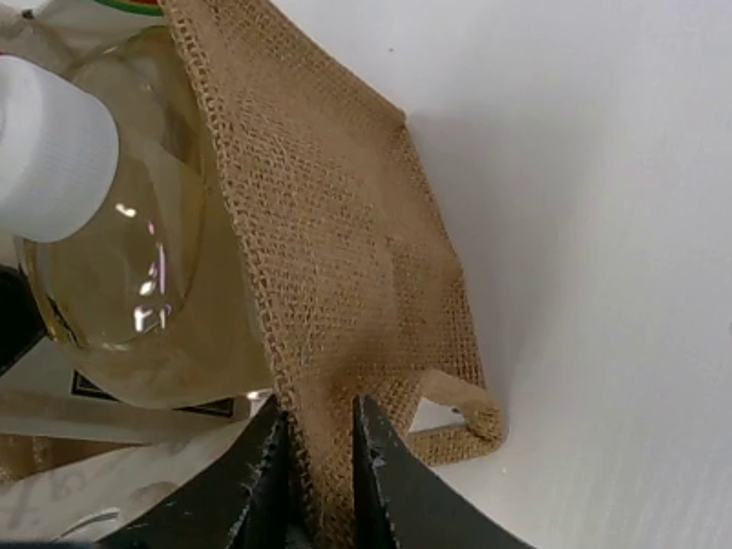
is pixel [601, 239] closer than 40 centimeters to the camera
yes
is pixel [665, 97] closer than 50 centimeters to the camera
yes
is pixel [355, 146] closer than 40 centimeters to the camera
yes
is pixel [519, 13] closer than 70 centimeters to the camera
yes
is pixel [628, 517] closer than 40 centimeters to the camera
yes
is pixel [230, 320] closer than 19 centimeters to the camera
yes
